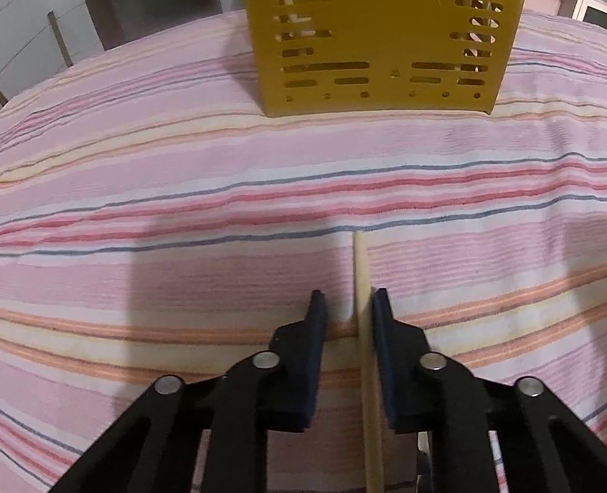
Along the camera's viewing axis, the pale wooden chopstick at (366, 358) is 4.2 inches out.
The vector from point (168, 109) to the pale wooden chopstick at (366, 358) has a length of 8.1 inches.
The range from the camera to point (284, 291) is 5.1 inches.
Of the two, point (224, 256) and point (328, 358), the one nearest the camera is point (328, 358).
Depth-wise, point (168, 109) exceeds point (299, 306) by 3.0 inches.
